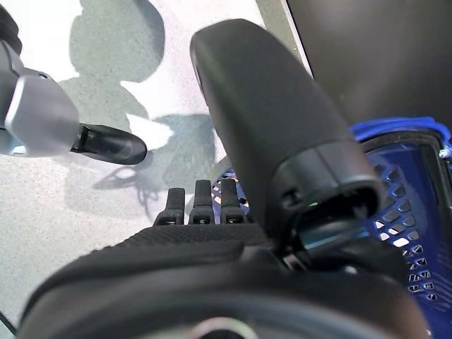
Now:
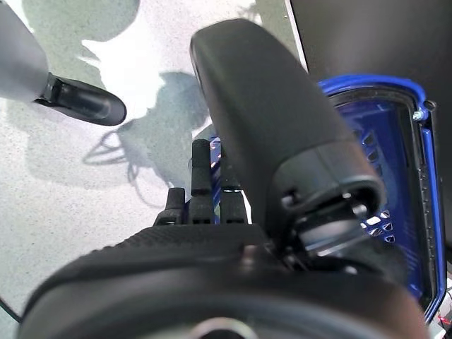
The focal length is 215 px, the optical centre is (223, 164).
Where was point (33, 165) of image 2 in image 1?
[59, 206]
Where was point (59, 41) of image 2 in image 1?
[85, 90]
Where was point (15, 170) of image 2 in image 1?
[43, 213]
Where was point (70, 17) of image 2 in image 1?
[95, 68]
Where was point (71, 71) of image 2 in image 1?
[96, 117]
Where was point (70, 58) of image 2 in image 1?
[94, 105]
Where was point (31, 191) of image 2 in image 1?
[57, 232]
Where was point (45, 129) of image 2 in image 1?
[71, 172]
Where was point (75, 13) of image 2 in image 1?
[99, 64]
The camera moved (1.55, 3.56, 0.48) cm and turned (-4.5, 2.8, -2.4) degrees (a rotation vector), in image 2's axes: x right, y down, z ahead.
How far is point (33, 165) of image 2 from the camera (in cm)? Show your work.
Match in image 1: (59, 206)
Lens distortion: small
Corrected for the turn = (59, 206) rotated by (4.5, -2.8, 2.4) degrees = (42, 183)
Parallax in y = 183 - 165 = 18 px
Pixels from centre = 183 - 164 = 19 px
Depth = (focal length · move down - pixels from centre · move ahead) / parallax = (215 · 3.56 - 19 · 0.48) / 18 = (765.4 - 9.12) / 18 = 756.28 / 18 = 42.0 cm
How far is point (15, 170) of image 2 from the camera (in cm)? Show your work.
Match in image 1: (43, 213)
Lens distortion: small
Corrected for the turn = (43, 213) rotated by (4.5, -2.8, 2.4) degrees = (25, 189)
Parallax in y = 189 - 170 = 19 px
Pixels from centre = 189 - 164 = 25 px
Depth = (focal length · move down - pixels from centre · move ahead) / parallax = (215 · 3.56 - 25 · 0.48) / 19 = (765.4 - 12) / 19 = 753.4 / 19 = 39.7 cm
